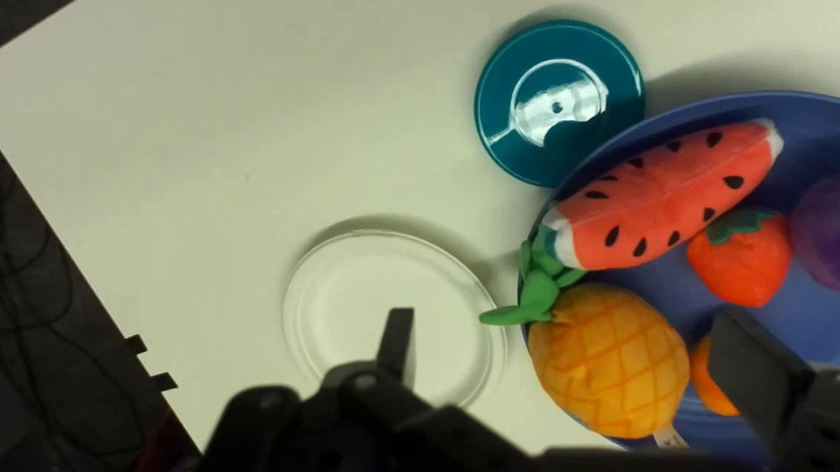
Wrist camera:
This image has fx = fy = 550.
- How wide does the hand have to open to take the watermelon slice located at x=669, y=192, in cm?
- Maybe 5.3 cm.
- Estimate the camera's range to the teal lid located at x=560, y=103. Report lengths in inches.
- Close to 12.9 in.
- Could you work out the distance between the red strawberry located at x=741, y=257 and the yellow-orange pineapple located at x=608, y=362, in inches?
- About 3.5 in apart.
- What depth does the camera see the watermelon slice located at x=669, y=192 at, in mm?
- Somewhere near 280 mm.
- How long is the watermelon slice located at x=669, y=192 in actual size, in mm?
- That's around 131 mm.
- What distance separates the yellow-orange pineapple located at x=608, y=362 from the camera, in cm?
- Its depth is about 30.1 cm.
